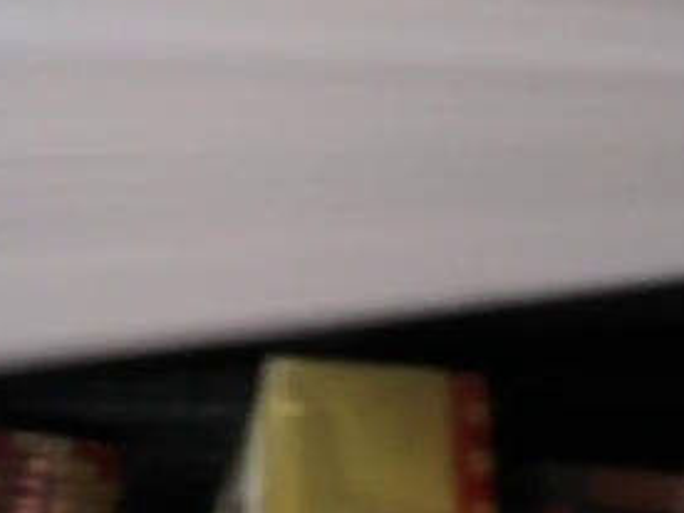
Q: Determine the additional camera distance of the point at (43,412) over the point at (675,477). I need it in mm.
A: around 107 mm
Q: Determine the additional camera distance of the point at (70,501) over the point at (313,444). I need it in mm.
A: around 100 mm
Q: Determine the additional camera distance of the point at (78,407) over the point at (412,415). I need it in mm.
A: around 91 mm
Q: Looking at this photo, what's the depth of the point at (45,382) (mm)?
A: around 203 mm
